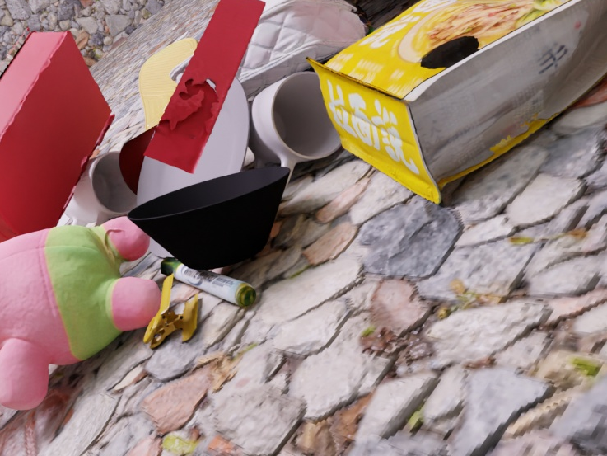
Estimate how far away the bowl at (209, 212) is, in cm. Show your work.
Opposite edges: (127, 218), (289, 172)
Actual span parallel to the image plane ≈ 12.4 cm
Span in pixels = √((289 - 127)² + (218 - 172)²) = 168 px
Focal length ≈ 760 px
Depth = focal length · actual span / span in pixels = 760 · 12.4 / 168 = 56.1 cm
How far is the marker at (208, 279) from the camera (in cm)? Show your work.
Opposite edges: (161, 261), (255, 300)
Actual span parallel to the image plane ≈ 7.5 cm
Span in pixels = √((255 - 161)² + (300 - 261)²) = 102 px
Depth = focal length · actual span / span in pixels = 760 · 7.5 / 102 = 55.9 cm
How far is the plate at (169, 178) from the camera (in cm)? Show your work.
Opposite edges: (240, 82), (137, 205)
Actual span parallel to the image plane ≈ 14.7 cm
Span in pixels = √((240 - 137)² + (205 - 82)²) = 160 px
Depth = focal length · actual span / span in pixels = 760 · 14.7 / 160 = 69.8 cm
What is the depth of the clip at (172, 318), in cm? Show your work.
Opposite edges: (173, 277), (148, 345)
Actual span parallel to the image plane ≈ 5.2 cm
Span in pixels = √((173 - 148)² + (345 - 277)²) = 72 px
Depth = focal length · actual span / span in pixels = 760 · 5.2 / 72 = 54.9 cm
